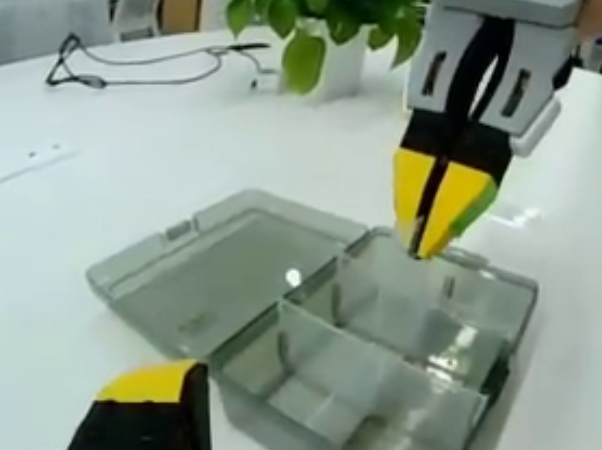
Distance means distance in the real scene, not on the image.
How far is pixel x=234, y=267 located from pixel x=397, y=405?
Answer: 13.7 cm
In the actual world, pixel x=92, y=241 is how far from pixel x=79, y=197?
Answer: 7.8 cm
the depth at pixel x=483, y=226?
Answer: 40.1 cm
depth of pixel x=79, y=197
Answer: 40.7 cm
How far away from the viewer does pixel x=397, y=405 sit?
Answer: 22.2 cm
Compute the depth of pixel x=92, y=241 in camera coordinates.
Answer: 35.2 cm
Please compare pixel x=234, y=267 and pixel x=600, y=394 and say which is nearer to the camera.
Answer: pixel x=600, y=394
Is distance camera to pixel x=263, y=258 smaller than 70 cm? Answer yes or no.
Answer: yes
